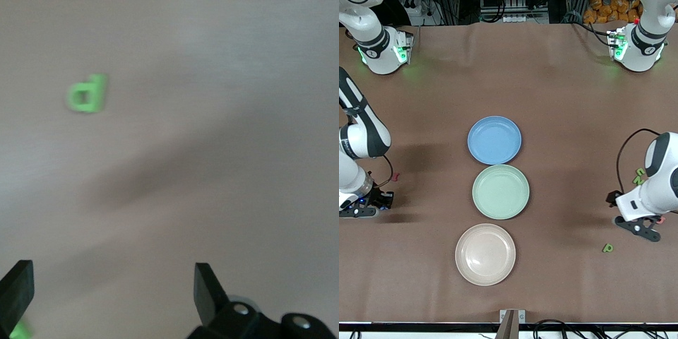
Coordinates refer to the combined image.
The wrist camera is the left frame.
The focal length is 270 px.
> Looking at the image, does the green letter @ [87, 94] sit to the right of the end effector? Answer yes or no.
No
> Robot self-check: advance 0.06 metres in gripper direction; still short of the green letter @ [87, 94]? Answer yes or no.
Yes
